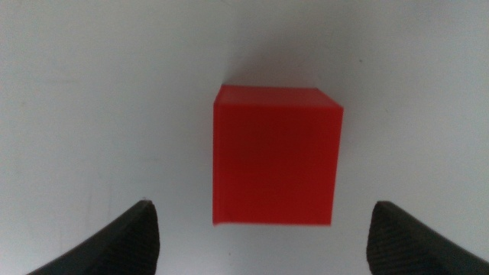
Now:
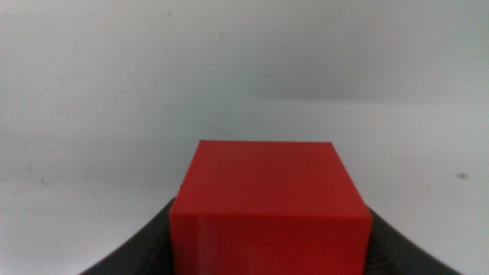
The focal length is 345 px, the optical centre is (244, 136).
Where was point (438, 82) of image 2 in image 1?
out of view
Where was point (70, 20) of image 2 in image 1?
out of view
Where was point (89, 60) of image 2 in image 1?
out of view
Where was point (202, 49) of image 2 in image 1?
out of view
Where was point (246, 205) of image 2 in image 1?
moved
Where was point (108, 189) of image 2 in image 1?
out of view
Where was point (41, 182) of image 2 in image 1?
out of view
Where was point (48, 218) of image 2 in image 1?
out of view
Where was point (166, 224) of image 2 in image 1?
on the gripper
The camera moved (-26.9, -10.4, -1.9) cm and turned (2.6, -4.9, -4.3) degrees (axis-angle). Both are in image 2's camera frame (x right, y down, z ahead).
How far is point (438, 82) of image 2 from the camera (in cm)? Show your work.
In image 1: out of view, so can't triangulate
Estimated depth ≈ 18.2 cm
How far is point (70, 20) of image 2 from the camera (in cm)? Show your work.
In image 1: out of view, so can't triangulate
Estimated depth ≈ 18.8 cm
